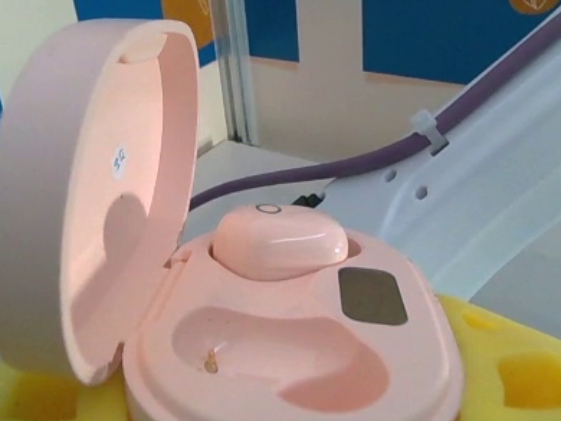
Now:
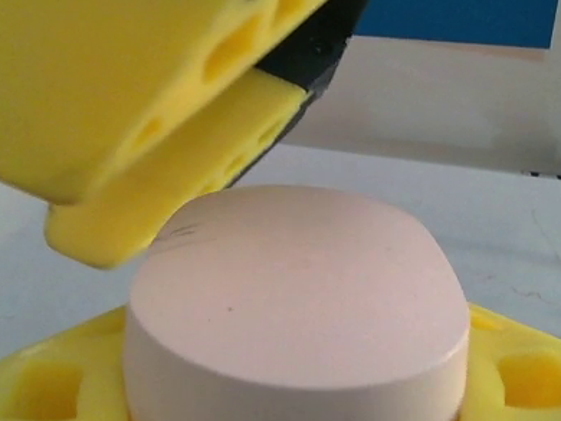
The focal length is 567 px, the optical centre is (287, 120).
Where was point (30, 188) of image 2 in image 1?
moved
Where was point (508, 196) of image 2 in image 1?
out of view
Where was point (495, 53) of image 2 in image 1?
out of view
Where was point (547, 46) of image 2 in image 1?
out of view
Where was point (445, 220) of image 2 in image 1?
out of view
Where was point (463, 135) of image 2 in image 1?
out of view
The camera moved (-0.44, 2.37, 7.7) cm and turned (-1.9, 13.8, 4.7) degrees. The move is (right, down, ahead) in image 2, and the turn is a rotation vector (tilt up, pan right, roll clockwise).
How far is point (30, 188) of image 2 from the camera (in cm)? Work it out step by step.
In image 1: it moved, so can't triangulate
Estimated depth ~ 6.8 cm
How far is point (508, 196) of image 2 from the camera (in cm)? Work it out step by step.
In image 1: out of view, so can't triangulate
Estimated depth ~ 60.9 cm
